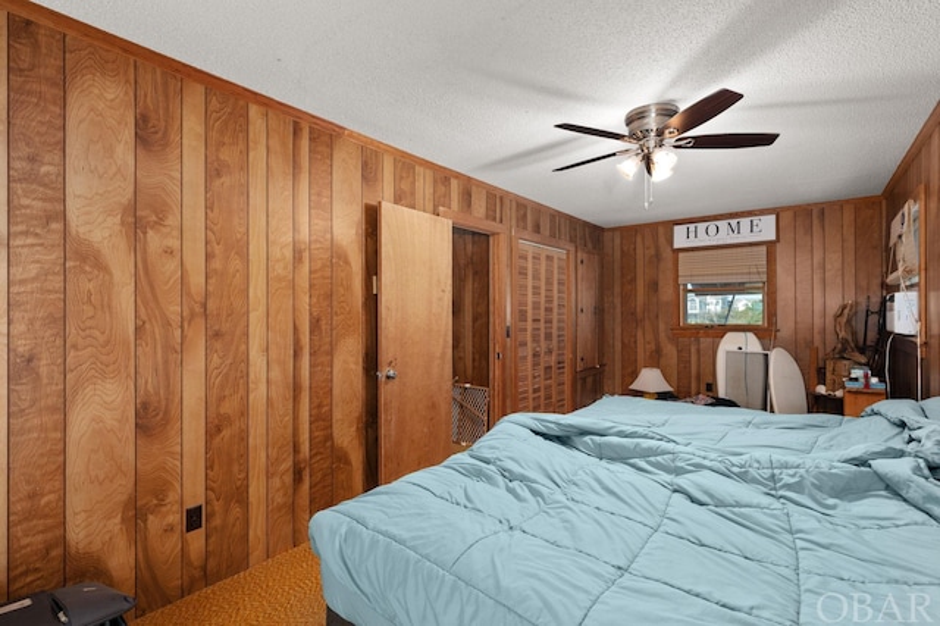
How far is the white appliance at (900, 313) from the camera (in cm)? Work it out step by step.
Edges: (904, 290), (904, 335)
Actual span ≈ 29.9 cm
Apparent span = 335 - 290 = 45 px
Focal length ≈ 470 px
Depth = focal length * actual span / apparent span = 470 * 29.9 / 45 = 312.3 cm
